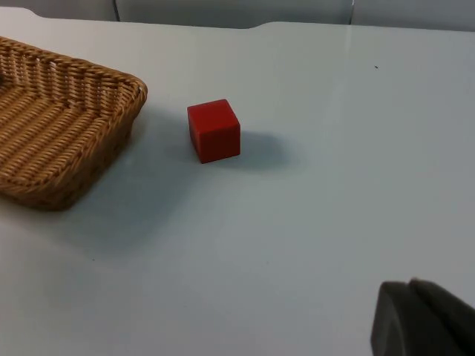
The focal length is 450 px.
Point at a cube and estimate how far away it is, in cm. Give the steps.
Position in the image: (215, 127)
Edge pixels: (208, 102), (221, 158)
Span in pixels = √((221 − 208)² + (158 − 102)²) = 57 px
True span ≈ 6.8 cm
Depth = focal length × true span / span in pixels = 450 × 6.8 / 57 = 53.7 cm
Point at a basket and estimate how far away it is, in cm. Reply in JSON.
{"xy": [70, 110], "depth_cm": 58.2}
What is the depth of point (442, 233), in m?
0.467
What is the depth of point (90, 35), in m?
0.726
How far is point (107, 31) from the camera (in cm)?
73.4
